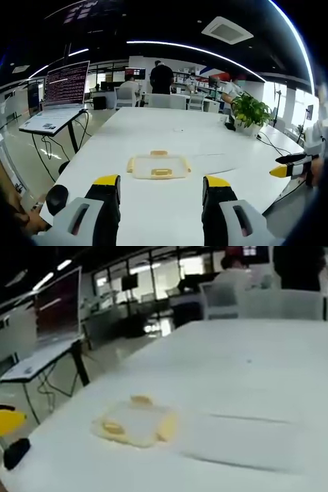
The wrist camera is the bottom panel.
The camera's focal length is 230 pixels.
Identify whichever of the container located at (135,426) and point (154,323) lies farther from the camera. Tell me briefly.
point (154,323)
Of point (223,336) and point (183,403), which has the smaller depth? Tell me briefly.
Point (183,403), I think.
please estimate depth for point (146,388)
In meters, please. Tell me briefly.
I'd say 0.582 m.
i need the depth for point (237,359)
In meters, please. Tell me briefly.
0.613 m from the camera.
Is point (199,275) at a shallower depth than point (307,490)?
no
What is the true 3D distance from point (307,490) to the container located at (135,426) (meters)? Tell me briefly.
Best guess: 0.320 m.
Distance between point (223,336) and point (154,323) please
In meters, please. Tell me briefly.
Best guess: 4.600 m.
